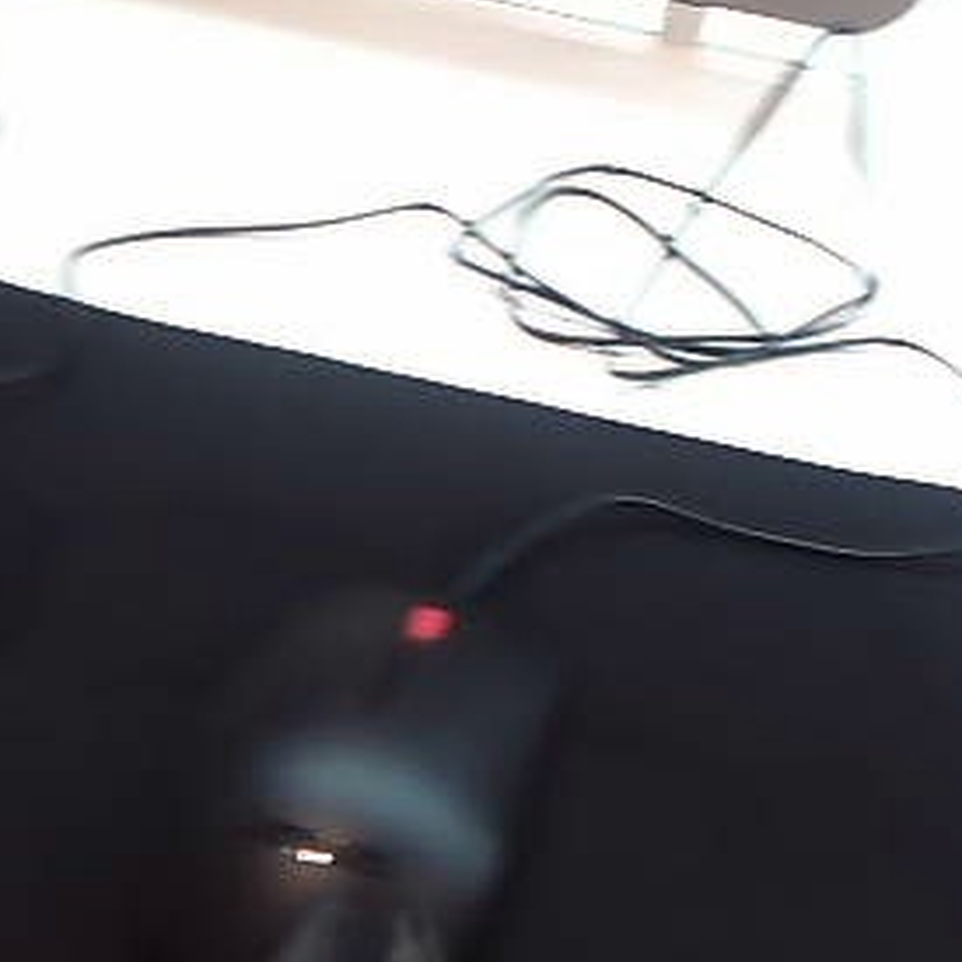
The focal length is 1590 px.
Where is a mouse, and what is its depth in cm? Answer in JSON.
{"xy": [369, 753], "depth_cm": 27.2}
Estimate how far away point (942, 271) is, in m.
0.558
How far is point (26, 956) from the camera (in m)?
0.260
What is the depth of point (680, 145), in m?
0.619
